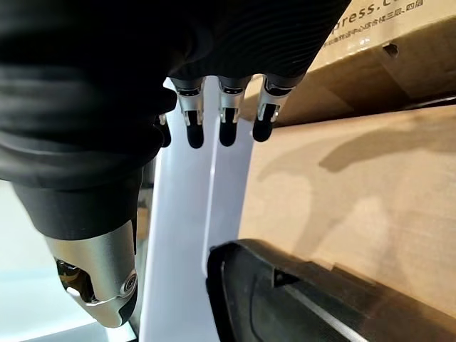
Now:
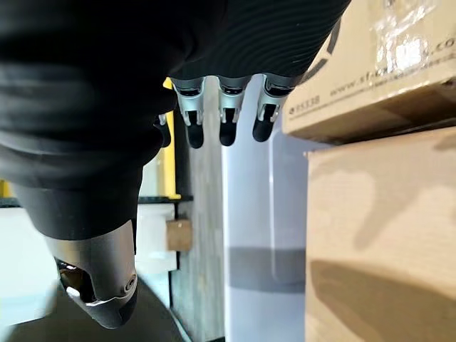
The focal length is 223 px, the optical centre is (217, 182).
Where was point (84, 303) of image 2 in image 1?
on the gripper
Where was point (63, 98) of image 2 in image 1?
on the gripper
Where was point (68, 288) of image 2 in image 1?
on the gripper
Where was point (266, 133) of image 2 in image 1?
on the gripper
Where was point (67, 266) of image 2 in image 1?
on the gripper
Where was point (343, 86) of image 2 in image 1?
hidden
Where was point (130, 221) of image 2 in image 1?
on the gripper
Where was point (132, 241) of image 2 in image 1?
on the gripper
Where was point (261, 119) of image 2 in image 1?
on the gripper
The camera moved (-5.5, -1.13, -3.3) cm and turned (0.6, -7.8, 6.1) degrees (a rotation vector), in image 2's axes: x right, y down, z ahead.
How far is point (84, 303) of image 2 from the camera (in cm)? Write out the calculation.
Same point in image 1: it moves with the camera, so can't triangulate
Depth by eye ≈ 7.9 cm
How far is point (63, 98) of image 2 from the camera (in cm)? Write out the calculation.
Same point in image 1: it moves with the camera, so can't triangulate
Depth by eye ≈ 4.2 cm
